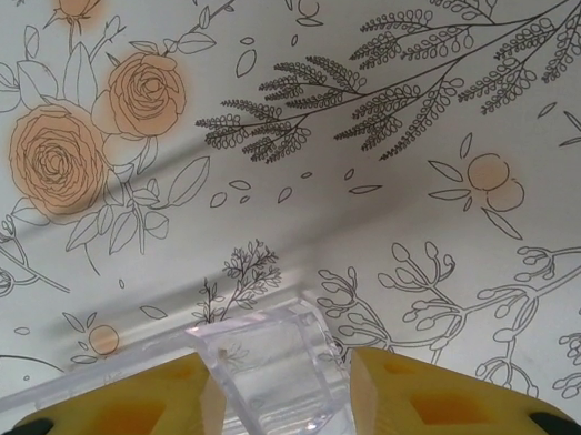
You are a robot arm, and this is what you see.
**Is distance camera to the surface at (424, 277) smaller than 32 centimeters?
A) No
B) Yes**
B

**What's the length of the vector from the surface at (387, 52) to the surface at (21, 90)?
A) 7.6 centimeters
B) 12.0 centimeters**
B

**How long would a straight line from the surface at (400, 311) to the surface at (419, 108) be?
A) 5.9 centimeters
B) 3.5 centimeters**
A

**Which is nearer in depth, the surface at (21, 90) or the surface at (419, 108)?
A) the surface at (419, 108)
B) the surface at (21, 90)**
A

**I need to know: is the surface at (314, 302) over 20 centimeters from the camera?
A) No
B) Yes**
A

